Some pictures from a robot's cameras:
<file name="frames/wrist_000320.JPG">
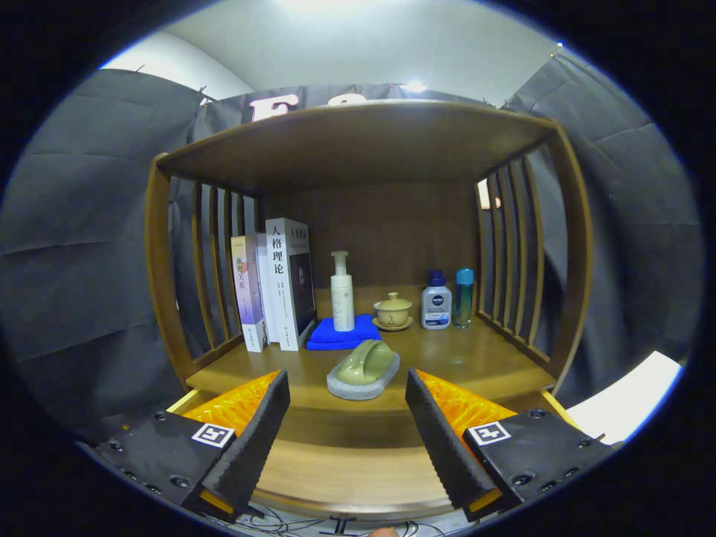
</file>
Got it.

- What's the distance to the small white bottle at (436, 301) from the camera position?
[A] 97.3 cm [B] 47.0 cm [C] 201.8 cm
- [B]
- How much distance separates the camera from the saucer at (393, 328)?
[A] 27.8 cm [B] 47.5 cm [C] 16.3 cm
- [B]
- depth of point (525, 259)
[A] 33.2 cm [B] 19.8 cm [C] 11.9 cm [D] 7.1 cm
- [A]
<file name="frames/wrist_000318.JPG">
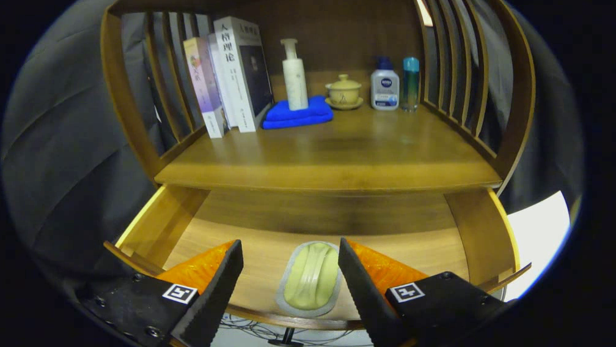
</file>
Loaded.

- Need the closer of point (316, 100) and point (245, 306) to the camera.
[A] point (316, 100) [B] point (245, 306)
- [B]
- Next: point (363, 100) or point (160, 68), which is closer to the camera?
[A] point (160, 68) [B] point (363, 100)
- [A]
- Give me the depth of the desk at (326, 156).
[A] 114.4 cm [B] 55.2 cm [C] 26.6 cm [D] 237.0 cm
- [C]
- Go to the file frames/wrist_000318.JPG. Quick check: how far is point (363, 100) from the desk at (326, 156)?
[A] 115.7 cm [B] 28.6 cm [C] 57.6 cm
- [B]
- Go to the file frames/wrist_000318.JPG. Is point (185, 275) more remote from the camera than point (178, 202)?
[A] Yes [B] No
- [B]
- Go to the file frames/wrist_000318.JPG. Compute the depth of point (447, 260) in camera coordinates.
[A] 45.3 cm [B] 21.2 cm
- [B]
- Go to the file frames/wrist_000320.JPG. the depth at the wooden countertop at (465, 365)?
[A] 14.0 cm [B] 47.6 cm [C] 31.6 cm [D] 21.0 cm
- [C]
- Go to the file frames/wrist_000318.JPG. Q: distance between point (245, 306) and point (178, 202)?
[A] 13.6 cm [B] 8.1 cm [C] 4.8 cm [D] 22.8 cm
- [D]
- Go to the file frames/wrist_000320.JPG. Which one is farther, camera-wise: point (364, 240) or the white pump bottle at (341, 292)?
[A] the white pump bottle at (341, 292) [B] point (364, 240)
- [B]
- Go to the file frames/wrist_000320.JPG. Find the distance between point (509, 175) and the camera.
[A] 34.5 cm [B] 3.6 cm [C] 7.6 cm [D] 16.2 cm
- [A]
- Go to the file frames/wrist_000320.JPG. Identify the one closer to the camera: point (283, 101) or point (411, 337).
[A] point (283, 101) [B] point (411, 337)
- [B]
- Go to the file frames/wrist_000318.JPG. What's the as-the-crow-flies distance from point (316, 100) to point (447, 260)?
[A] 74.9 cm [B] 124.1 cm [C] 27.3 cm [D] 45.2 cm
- [D]
